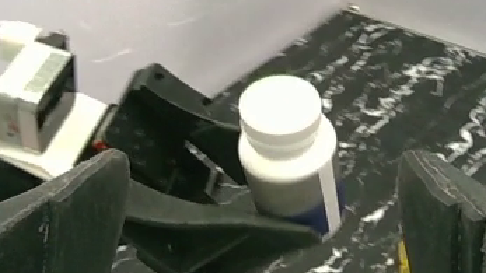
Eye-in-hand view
### How far in front of the tool tip does the bottle at (286, 144) sit along the approach axis, ignoring sideways offset?
6 centimetres

### I want to know how far the white round cap at (280, 107) is from the camera.
26 centimetres

